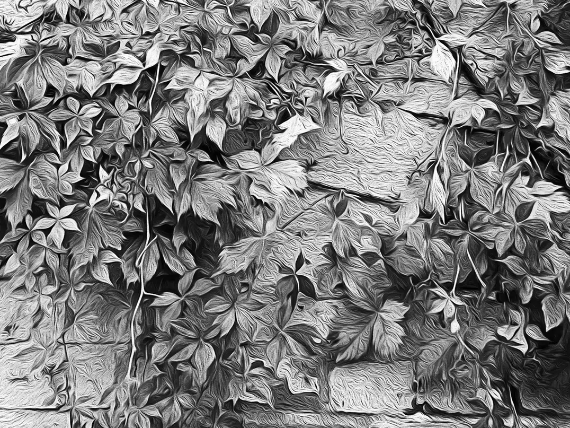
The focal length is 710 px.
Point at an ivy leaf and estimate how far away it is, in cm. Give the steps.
Location: (270, 176)
Edge pixels: (228, 161), (304, 188)
Size in pixels = sqrt((304 - 228)^2 + (188 - 161)^2) = 81 px
Physical size ≈ 9.5 cm
Depth = focal length * physical size / size in pixels = 710 * 9.5 / 81 = 83.3 cm
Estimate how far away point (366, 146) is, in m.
0.886
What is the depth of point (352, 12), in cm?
89.4
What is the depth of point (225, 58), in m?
0.851
